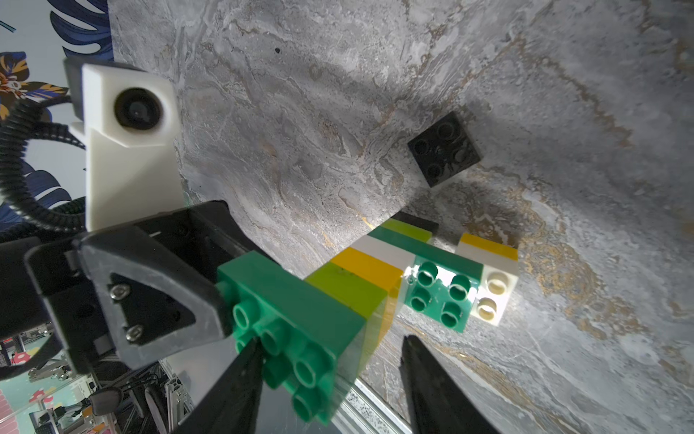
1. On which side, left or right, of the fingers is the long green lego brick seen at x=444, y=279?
right
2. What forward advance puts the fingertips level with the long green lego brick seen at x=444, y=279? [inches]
1.5
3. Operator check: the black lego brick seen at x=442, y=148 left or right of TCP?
right
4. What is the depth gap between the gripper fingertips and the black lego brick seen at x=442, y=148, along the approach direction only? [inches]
3.4
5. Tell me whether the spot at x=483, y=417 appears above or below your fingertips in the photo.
below
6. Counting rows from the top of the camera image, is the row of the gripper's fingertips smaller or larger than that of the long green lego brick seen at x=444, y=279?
larger
